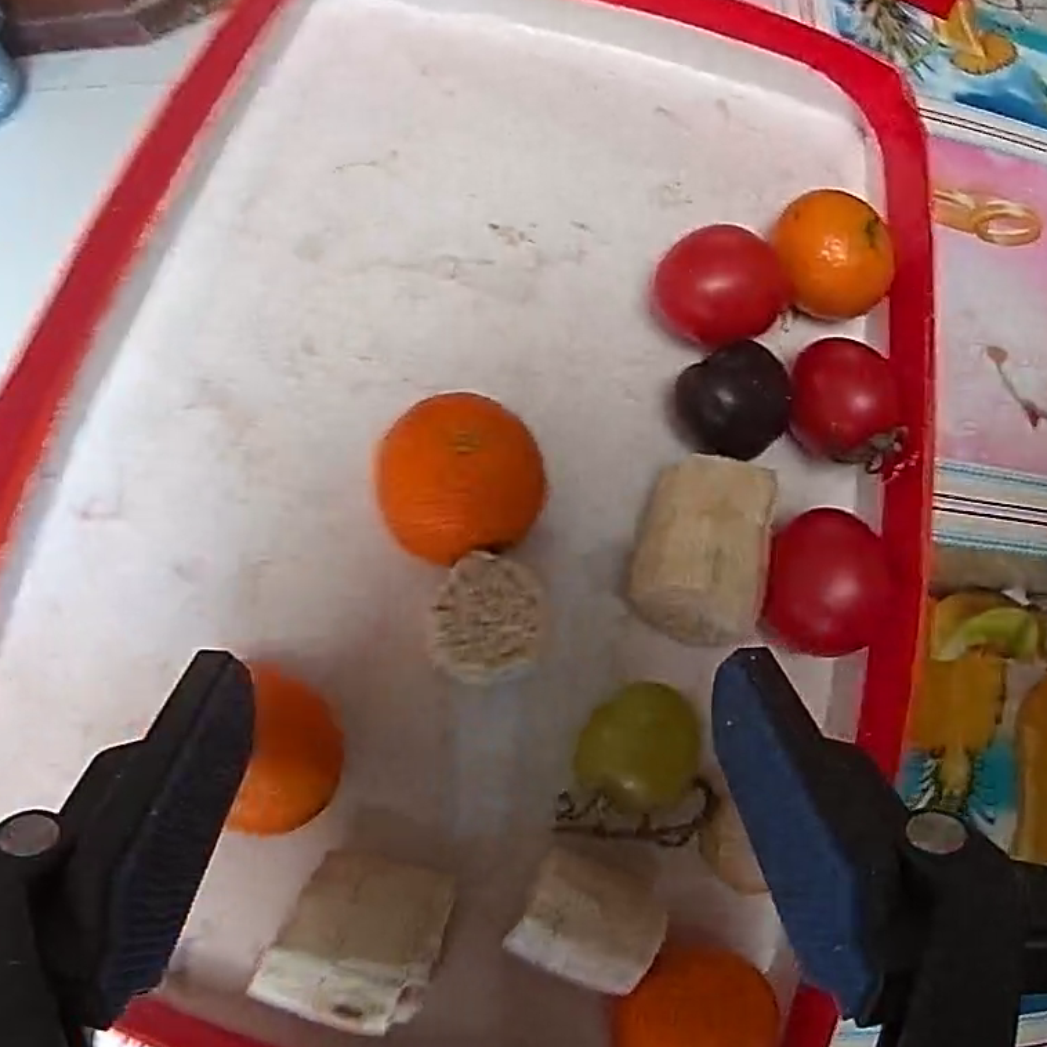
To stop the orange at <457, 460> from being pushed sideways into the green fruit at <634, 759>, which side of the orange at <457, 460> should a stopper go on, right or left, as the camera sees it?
right
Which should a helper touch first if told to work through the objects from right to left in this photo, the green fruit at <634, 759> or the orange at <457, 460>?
the green fruit
